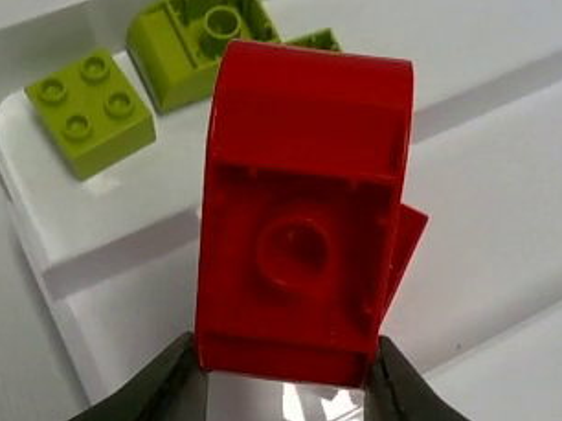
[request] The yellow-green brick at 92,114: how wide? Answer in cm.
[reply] Close to 3.2 cm.
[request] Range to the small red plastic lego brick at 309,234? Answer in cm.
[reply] The depth is 12.1 cm.
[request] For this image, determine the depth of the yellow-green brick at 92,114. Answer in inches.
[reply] It's about 9.5 in away.
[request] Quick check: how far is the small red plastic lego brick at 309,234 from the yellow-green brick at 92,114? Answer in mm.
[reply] I get 149 mm.
